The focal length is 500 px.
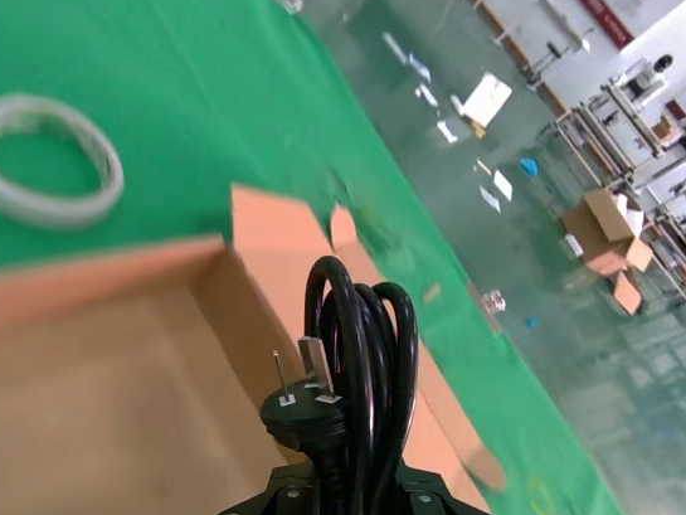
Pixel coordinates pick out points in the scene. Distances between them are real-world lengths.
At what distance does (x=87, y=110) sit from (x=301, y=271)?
0.659ft

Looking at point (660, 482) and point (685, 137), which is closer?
point (660, 482)

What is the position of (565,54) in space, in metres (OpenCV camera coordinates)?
(2.811, -2.557, 6.386)

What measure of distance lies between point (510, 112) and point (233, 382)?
514.9cm

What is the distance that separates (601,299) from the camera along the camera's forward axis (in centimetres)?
375.7

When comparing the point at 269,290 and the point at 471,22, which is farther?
the point at 471,22

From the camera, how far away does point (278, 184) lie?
1.573 feet

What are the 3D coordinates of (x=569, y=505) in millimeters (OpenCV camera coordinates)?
(243, 266, 520)

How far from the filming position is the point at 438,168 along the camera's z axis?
291.8 cm

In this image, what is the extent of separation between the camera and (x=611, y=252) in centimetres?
358.3

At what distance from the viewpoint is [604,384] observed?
2943mm

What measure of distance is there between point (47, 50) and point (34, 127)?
0.086 meters

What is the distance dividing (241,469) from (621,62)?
7.217 m

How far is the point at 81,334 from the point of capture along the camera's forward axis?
0.268m

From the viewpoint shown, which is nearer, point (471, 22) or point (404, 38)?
point (404, 38)

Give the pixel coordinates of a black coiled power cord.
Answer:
[356,390]

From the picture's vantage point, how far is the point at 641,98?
19.435 feet

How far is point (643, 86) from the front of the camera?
19.292 feet
